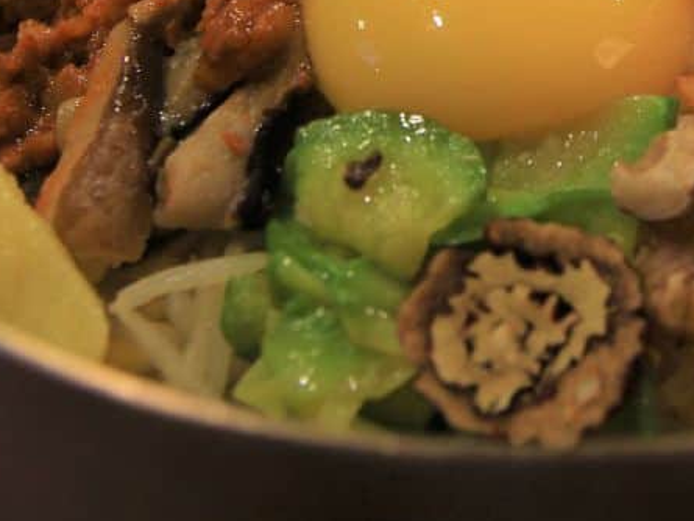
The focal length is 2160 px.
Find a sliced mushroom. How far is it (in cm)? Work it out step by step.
Location: (106, 156)
Endpoints: (88, 278), (131, 22)
Apparent size = √((131 - 88)² + (278 - 22)²) = 260 px
True size ≈ 2.6 cm
Distance from the camera = focal length × true size / apparent size = 2160 × 2.6 / 260 = 21.6 cm
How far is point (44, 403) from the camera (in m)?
0.16
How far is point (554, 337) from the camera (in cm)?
18.4
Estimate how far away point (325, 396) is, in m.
0.20
